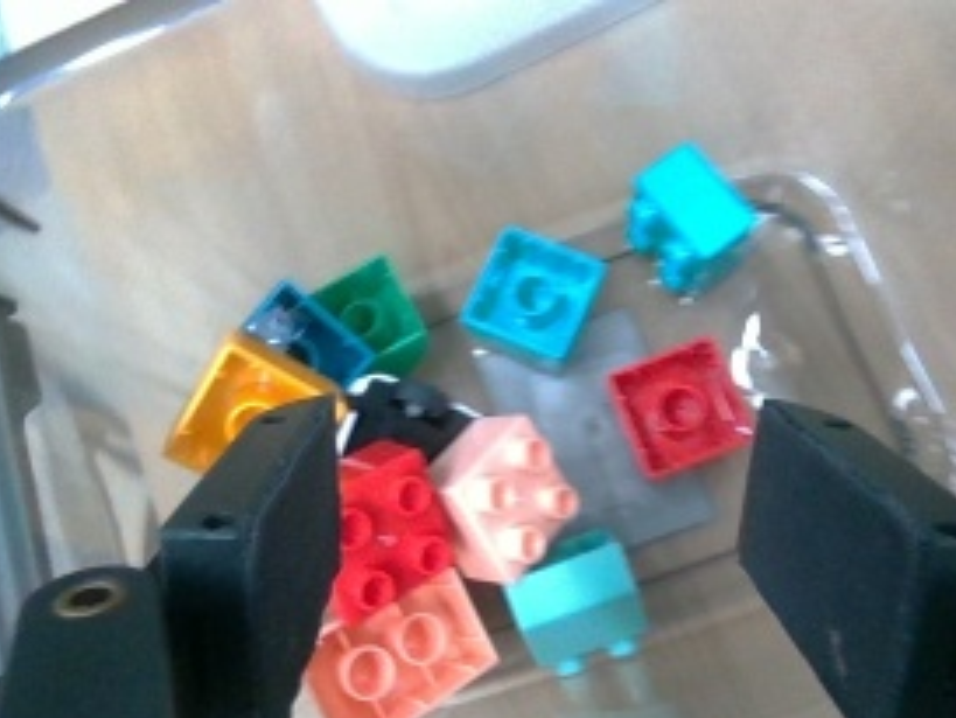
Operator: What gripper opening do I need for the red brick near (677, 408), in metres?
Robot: 0.033 metres
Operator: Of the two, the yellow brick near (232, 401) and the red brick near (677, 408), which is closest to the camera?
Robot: the yellow brick
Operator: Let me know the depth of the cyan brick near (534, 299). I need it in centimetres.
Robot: 22.8 centimetres
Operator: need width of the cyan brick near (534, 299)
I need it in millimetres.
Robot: 34 millimetres
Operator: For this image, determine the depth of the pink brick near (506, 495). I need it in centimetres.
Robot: 19.0 centimetres
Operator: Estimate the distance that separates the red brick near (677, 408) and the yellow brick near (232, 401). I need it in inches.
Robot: 4.7 inches
